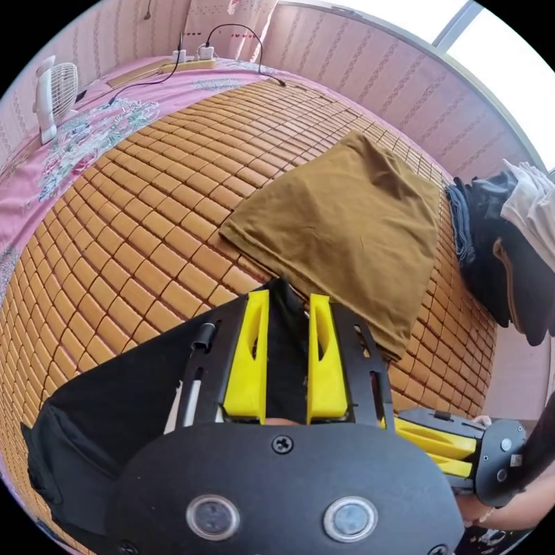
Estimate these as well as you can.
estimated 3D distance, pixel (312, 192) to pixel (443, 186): 44.4 centimetres
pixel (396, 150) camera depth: 35.9 centimetres
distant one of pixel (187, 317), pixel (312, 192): pixel (312, 192)
